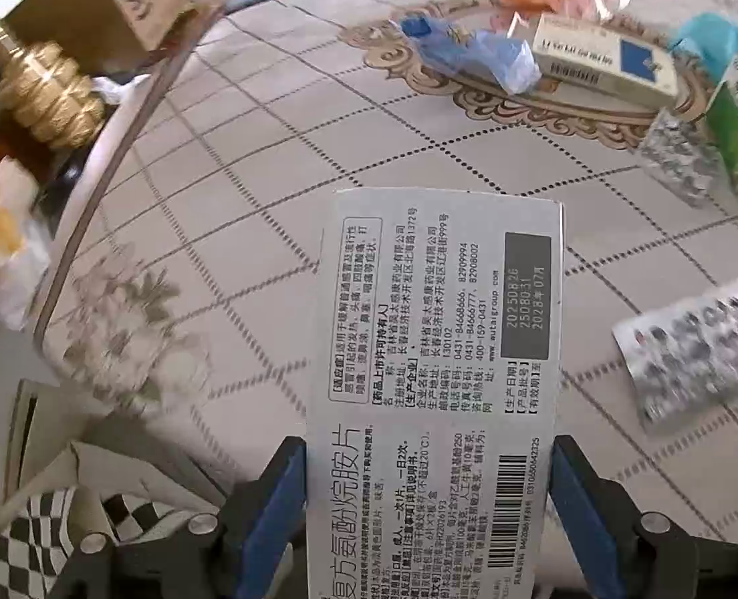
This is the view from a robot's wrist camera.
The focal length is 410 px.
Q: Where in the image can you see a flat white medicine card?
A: (x=434, y=373)
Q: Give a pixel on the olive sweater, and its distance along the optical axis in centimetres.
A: Not in frame
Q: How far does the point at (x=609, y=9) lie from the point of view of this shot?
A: ~29.1 cm
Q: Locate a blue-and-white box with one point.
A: (x=604, y=59)
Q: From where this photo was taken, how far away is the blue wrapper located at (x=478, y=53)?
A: ~26.3 cm
